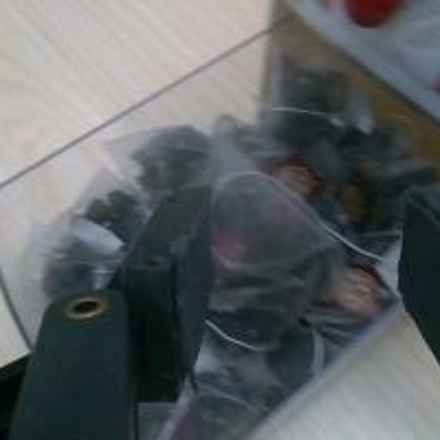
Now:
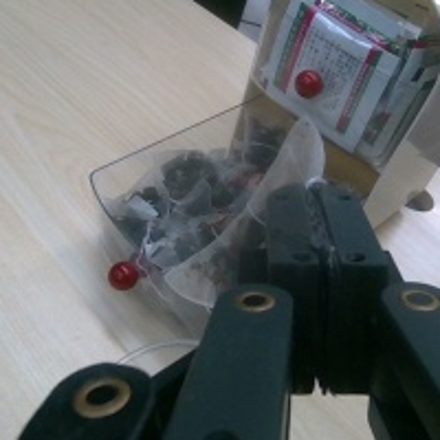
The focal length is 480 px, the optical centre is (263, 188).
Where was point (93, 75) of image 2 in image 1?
out of view
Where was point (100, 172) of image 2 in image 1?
[1, 192]
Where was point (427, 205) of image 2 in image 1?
out of view
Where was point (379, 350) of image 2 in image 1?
on the gripper
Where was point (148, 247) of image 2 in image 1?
hidden
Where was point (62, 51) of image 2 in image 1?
out of view
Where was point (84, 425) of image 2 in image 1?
on the gripper
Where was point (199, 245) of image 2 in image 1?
hidden
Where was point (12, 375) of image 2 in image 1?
out of view
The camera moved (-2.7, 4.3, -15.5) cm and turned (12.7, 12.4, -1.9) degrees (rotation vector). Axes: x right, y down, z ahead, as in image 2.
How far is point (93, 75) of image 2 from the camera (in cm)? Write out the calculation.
Same point in image 1: out of view, so can't triangulate
Depth by eye: about 49.2 cm
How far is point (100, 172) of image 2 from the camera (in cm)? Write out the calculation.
Same point in image 1: (1, 192)
Lens distortion: small
Corrected for the turn = (1, 192) rotated by (-12.7, -12.4, 1.9) degrees = (-167, 298)
Parallax in x = -167 - 100 = -267 px
Pixels from centre = -167 - 263 = -430 px
Depth = (focal length * move right - pixels from centre * move ahead) / parallax = (480 * (-2.7) - (-430) * (-15.5)) / (-267) = (-1296 - 6665) / (-267) = -7961 / (-267) = 29.8 cm
